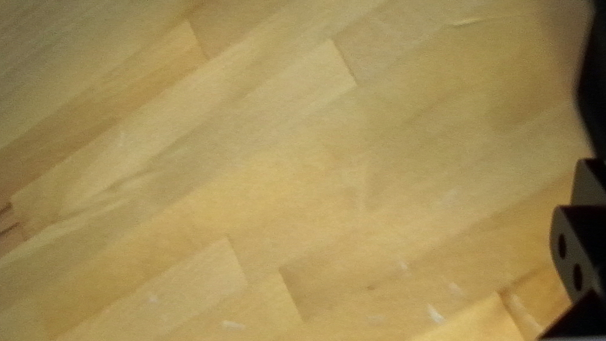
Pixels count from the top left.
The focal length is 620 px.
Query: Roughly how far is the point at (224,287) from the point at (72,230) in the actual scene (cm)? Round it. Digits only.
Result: 10
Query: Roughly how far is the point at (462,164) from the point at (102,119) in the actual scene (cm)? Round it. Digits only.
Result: 20
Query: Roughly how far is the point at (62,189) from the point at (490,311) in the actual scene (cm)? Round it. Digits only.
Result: 24
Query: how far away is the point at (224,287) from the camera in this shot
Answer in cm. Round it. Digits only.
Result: 31
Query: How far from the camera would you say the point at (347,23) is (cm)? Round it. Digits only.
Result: 30
